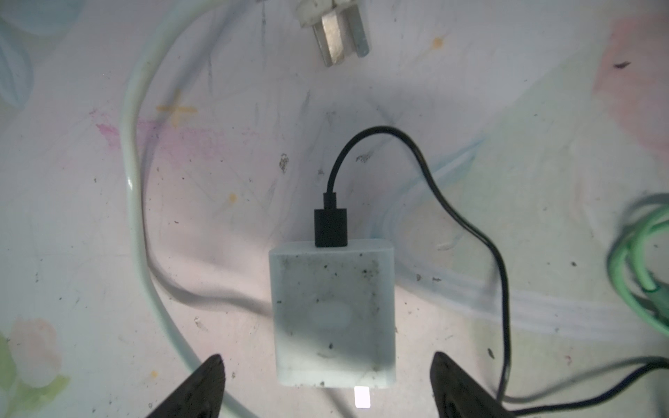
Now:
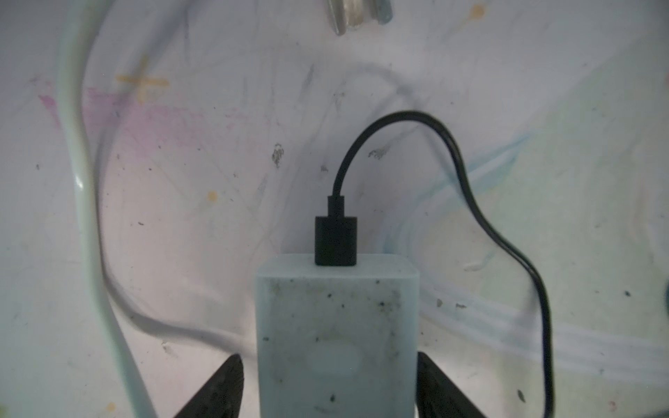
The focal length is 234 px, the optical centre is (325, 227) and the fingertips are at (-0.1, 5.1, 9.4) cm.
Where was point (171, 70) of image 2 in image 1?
[198, 100]
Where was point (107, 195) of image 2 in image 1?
[149, 201]
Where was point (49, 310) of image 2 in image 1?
[105, 294]
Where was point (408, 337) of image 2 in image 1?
[386, 296]
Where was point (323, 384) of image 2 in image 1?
[323, 335]
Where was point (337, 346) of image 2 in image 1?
[332, 305]
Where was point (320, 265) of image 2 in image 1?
[319, 246]
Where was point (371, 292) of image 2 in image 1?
[356, 262]
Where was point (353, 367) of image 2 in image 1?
[345, 321]
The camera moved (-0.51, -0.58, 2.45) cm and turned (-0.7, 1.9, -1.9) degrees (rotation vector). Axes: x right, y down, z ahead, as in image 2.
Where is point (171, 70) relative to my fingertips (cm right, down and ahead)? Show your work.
In image 1: (198, 100)
Lens distortion: small
Without the rotation = (198, 100) rotated by (0.7, -1.9, 1.9) degrees = (191, 89)
Parallax in x = 191 - 171 = 20 px
Pixels from centre = 191 - 325 = -134 px
Depth = (focal length · move right - pixels from centre · move ahead) / parallax = (234 · (-0.51) - (-134) · 2.45) / 20 = (-119.34 - (-328.3)) / 20 = 208.96 / 20 = 10.4 cm
Right of the camera ≈ -6.8 cm
Down from the camera ≈ -6.6 cm
Offset = (right, down, depth) - fingertips = (-6.8, -6.6, 10.4) - (-0.1, 5.1, 9.4) = (-6.7, -11.7, 1.0) cm
Between the fingers? no
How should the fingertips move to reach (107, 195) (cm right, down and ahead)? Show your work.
In image 1: (149, 201)
Lens distortion: small
Without the rotation = (149, 201) rotated by (0.7, -1.9, 1.9) degrees = (137, 191)
Parallax in x = 137 - 107 = 30 px
Pixels from centre = 137 - 325 = -188 px
Depth = (focal length · move right - pixels from centre · move ahead) / parallax = (234 · (-0.51) - (-188) · 2.45) / 30 = (-119.34 - (-460.6)) / 30 = 341.26 / 30 = 11.4 cm
Right of the camera = (x - centre x) · depth / focal length = (107 - 325) · 11.4 / 234 = -10.6 cm
Down from the camera = (y - centre y) · depth / focal length = (195 - 227) · 11.4 / 234 = -1.6 cm
Offset = (right, down, depth) - fingertips = (-10.6, -1.6, 11.4) - (-0.1, 5.1, 9.4) = (-10.5, -6.7, 2.0) cm
Between the fingers? no
